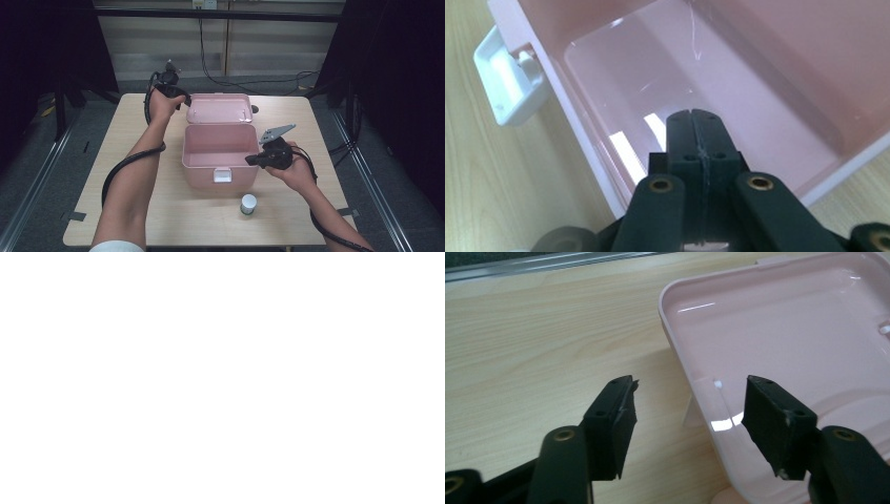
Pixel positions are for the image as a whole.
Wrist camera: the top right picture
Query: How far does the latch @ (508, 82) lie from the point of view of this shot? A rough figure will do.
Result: About 5 in.
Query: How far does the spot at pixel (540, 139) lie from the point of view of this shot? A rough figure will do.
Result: About 9 in.
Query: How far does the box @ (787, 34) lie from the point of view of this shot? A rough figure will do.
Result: About 9 in.
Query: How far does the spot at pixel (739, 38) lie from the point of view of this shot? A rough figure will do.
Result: About 10 in.
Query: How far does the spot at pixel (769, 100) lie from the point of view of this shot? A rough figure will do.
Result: About 9 in.
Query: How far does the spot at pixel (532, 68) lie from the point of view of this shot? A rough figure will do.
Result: About 4 in.
